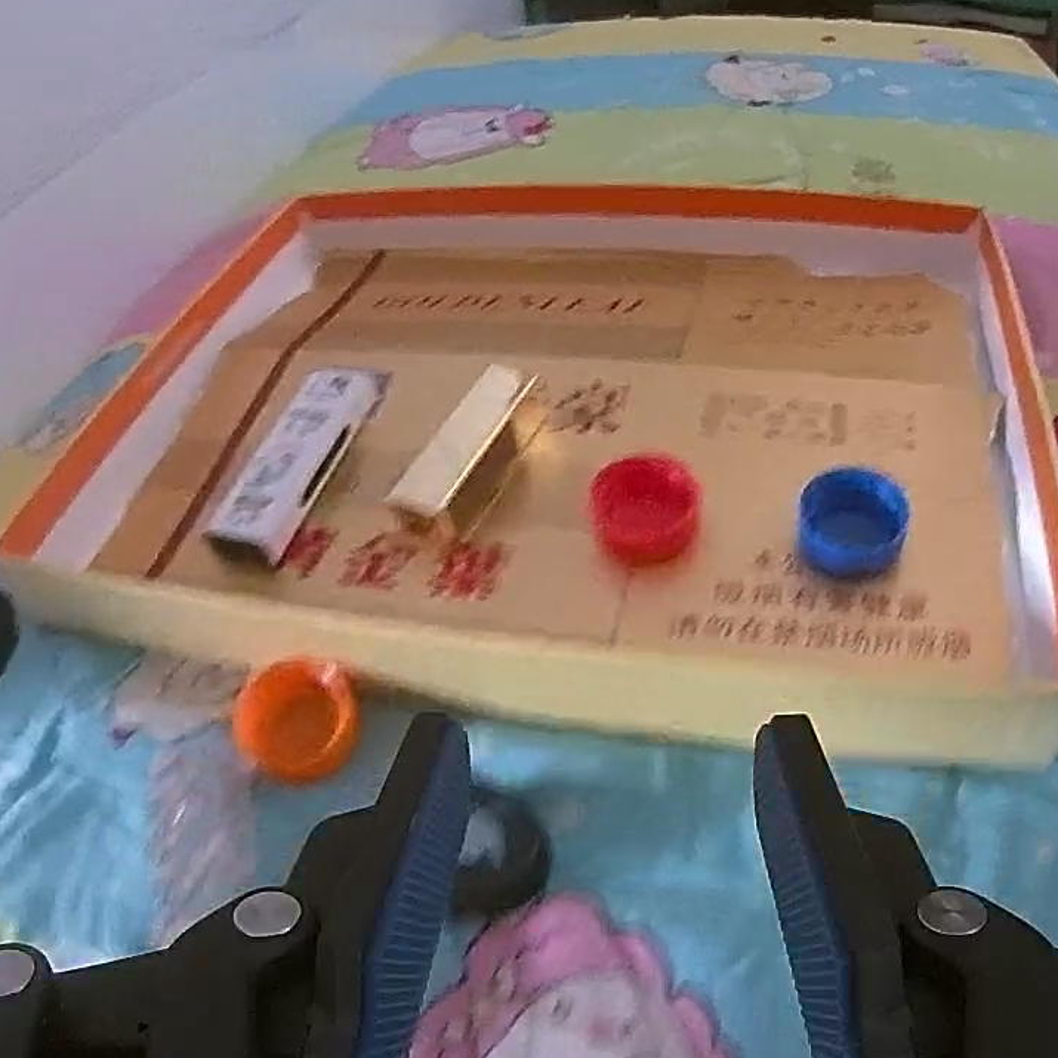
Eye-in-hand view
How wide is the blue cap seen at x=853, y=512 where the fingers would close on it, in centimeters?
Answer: 3
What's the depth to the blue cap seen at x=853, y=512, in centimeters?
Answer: 25
